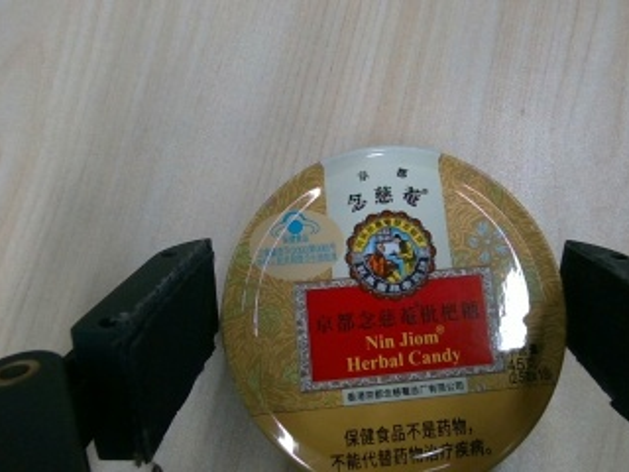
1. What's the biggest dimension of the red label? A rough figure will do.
roughly 36 millimeters
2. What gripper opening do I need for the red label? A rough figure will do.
roughly 14 millimeters
